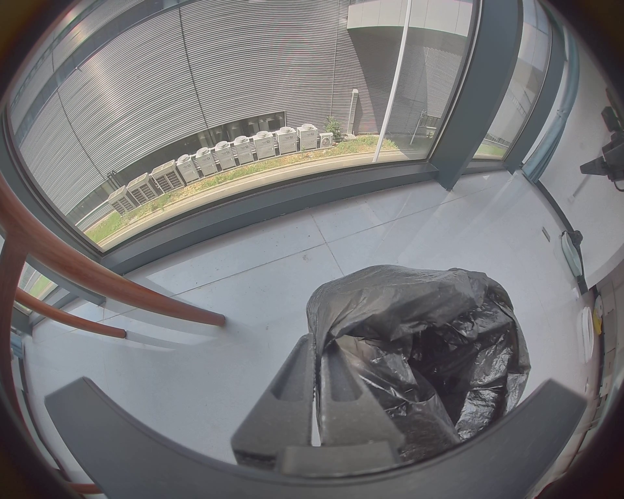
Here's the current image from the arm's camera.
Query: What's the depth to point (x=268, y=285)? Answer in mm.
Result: Approximately 396 mm.
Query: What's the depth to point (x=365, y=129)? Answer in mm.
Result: Approximately 448 mm.
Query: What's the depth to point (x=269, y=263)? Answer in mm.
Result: Approximately 425 mm.
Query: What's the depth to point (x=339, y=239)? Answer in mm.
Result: Approximately 468 mm.
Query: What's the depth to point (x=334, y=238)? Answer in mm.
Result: Approximately 470 mm.
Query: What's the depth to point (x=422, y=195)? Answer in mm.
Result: Approximately 591 mm.
